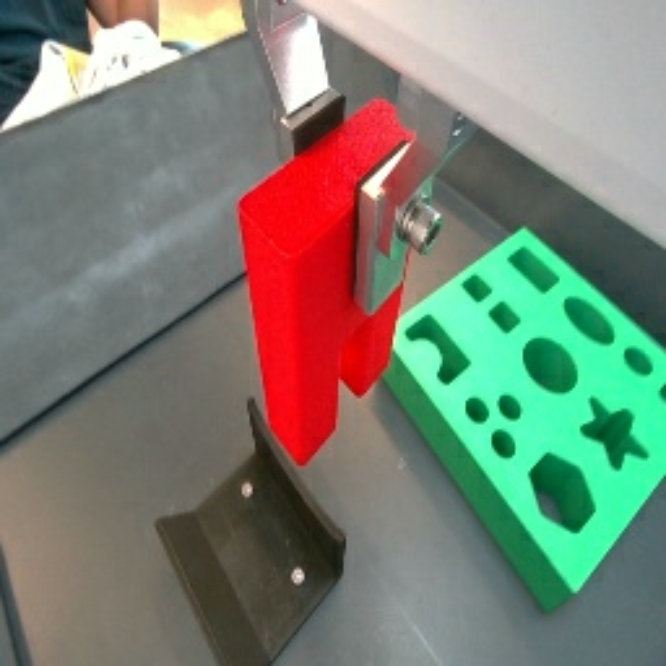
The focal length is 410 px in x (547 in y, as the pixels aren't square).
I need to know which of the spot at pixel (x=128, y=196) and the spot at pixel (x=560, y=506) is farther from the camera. The spot at pixel (x=128, y=196) is deeper.
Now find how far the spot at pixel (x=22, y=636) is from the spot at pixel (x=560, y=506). approx 47.1 centimetres
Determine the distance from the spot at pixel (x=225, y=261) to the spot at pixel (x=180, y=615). Around 29.9 centimetres.
